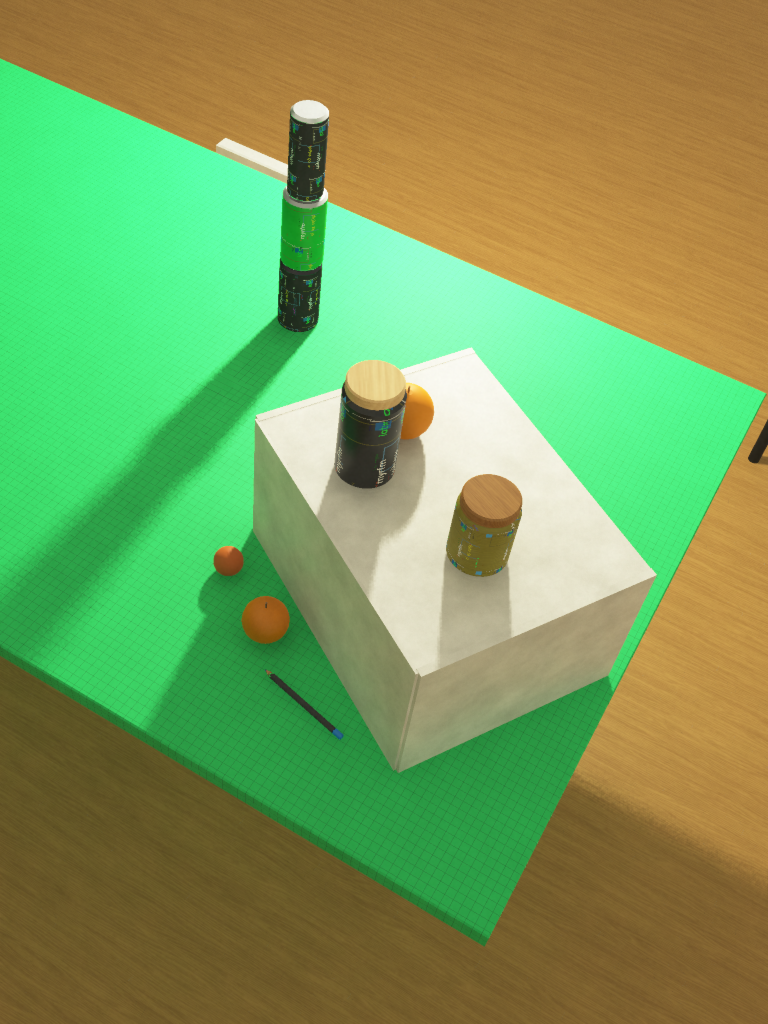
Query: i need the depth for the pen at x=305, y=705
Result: 140 cm
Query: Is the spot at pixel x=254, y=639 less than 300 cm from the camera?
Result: yes
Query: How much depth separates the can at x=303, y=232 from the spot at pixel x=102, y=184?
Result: 34 cm
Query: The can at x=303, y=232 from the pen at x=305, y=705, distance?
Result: 70 cm
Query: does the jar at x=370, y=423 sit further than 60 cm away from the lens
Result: yes
